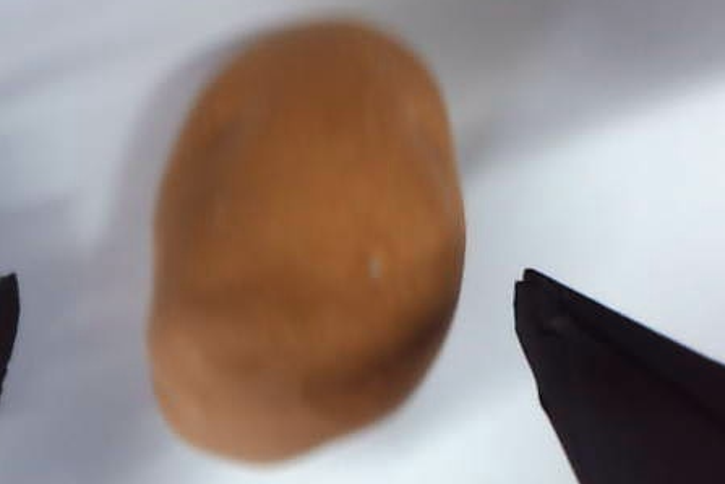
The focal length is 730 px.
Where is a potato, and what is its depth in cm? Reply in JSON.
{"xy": [307, 237], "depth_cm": 14.1}
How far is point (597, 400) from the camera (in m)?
0.086
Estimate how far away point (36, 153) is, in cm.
18.6
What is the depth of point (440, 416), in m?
0.187
